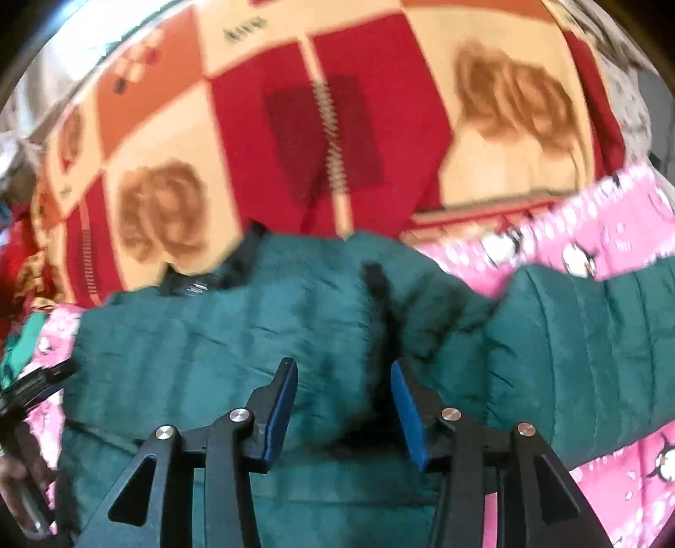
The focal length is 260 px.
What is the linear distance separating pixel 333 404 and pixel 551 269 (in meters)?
0.190

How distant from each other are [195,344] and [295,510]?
0.467 ft

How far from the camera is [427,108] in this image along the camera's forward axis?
8.35 inches

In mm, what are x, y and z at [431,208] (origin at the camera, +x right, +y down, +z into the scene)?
(96, -94, 250)

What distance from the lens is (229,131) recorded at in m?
0.237

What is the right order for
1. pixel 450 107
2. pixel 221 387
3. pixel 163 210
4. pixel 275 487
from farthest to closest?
pixel 163 210
pixel 450 107
pixel 221 387
pixel 275 487

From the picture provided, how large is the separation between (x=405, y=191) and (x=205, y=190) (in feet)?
0.763

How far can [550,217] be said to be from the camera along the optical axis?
196mm

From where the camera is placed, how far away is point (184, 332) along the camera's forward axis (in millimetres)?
188

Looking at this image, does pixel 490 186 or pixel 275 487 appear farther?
pixel 490 186

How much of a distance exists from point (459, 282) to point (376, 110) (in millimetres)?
198

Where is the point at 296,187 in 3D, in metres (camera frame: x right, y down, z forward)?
(-0.046, -0.118, 0.257)

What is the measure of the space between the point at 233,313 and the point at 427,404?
159 mm

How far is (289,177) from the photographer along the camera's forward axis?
0.253m

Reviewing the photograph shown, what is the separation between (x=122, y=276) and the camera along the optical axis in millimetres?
321

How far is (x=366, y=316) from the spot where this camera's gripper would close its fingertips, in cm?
4.4

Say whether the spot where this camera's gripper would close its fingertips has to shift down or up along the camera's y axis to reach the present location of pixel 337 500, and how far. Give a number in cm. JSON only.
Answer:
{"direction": "down", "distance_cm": 8.0}

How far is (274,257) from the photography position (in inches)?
9.62

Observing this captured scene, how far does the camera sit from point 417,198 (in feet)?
0.813

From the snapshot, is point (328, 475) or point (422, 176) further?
point (422, 176)

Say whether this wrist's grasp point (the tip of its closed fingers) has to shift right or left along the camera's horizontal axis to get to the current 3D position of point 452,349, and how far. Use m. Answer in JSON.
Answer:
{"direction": "right", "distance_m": 0.068}

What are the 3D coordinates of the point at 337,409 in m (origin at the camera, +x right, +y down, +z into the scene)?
(-0.002, 0.062, 0.136)

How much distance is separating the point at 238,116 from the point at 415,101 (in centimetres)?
19.8

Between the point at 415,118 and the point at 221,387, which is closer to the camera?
the point at 221,387

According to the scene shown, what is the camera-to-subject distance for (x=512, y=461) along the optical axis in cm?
5.4

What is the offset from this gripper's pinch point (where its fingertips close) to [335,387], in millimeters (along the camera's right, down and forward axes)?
(-4, 14, 12)

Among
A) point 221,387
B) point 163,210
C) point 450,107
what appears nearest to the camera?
point 221,387
